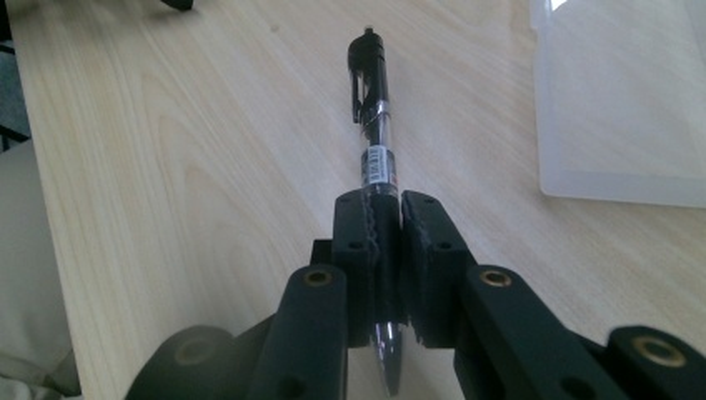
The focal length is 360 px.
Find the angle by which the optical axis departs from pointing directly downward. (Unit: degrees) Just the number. 29
